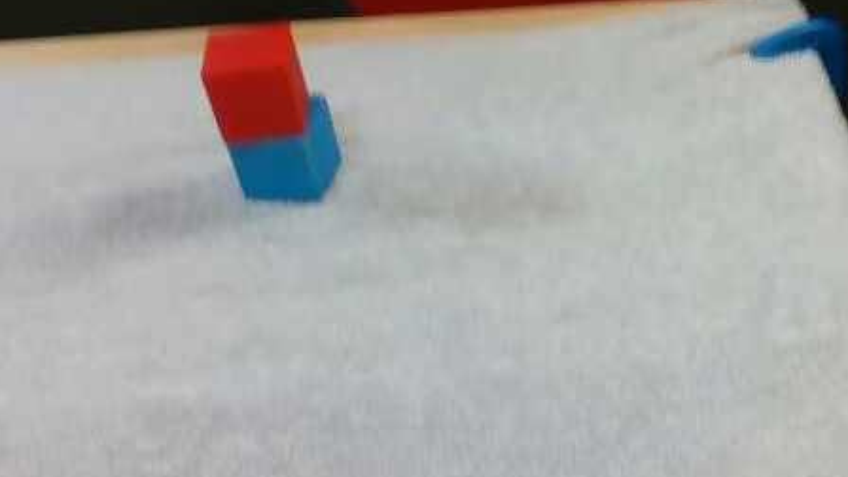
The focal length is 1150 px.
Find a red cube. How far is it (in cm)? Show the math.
Location: (254, 80)
Opposite edges: (245, 29), (264, 139)
Apparent size = √((264 − 245)² + (139 − 29)²) = 112 px
Physical size ≈ 5.4 cm
Distance from the camera = focal length × physical size / apparent size = 1150 × 5.4 / 112 = 55.4 cm
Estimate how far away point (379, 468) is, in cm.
45.2
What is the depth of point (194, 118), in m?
0.655
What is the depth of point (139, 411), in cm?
48.2
